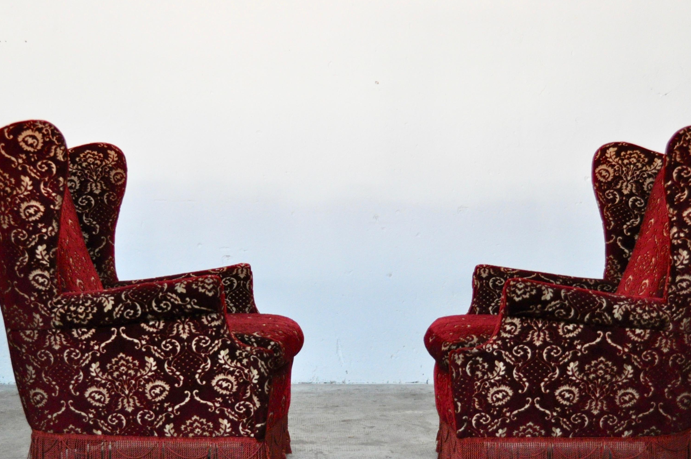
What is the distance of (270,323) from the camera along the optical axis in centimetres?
248

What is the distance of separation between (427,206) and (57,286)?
209 centimetres

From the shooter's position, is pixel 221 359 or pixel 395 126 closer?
pixel 221 359

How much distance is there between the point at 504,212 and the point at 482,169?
0.24 meters

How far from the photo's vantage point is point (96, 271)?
269cm

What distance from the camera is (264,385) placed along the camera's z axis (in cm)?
213

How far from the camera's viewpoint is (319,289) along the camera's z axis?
153 inches

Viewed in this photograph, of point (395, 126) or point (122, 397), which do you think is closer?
point (122, 397)

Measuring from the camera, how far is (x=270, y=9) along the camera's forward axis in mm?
3834

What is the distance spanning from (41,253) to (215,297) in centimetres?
48

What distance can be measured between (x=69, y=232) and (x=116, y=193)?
1.08 feet

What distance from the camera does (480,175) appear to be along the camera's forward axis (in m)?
3.86

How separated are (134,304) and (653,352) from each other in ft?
4.59

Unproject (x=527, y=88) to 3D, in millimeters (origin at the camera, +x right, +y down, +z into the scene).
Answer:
(898, -696, 3852)

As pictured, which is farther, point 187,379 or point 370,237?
point 370,237

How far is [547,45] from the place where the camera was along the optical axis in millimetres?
3846

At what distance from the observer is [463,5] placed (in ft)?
12.6

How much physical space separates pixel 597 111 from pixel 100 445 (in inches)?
111

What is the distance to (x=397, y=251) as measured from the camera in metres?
3.88

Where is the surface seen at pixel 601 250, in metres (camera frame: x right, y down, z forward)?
(1.27, 0.10, 3.88)

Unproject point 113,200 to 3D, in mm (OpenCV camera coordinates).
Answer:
(-797, -100, 2757)
